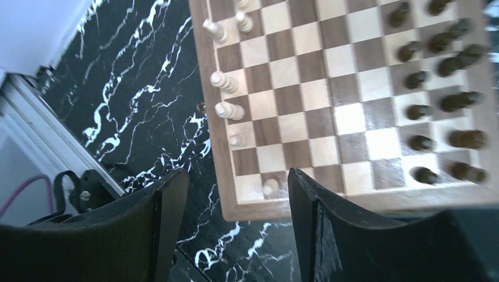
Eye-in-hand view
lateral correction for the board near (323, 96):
right 0.087m
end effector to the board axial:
0.129m
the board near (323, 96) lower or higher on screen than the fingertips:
higher
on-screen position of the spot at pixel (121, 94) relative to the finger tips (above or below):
above
